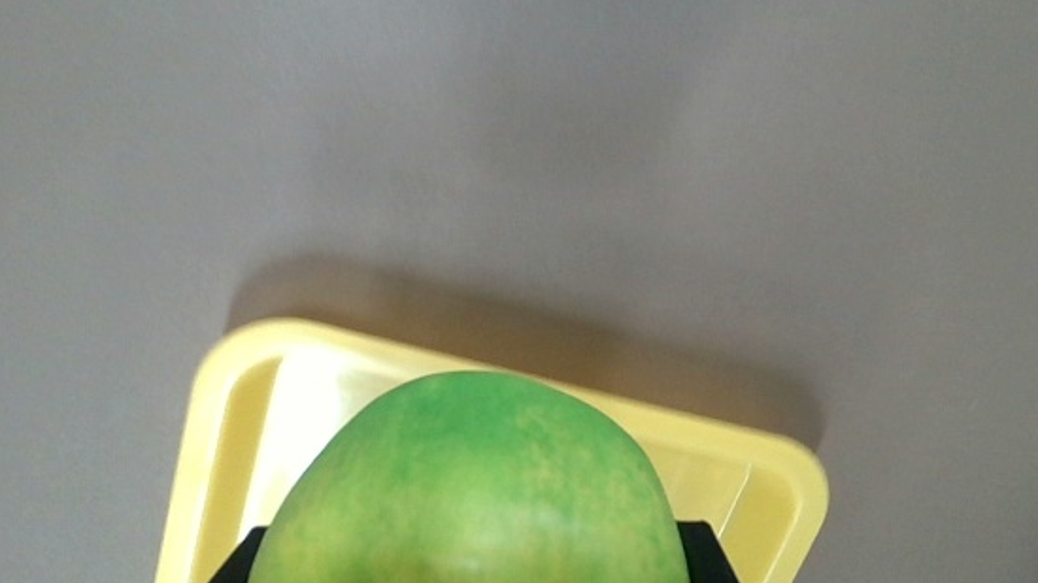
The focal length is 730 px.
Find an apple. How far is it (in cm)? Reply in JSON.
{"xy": [472, 559], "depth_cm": 11.1}
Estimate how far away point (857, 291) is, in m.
0.309
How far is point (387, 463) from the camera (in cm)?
12.2
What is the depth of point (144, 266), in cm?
27.7
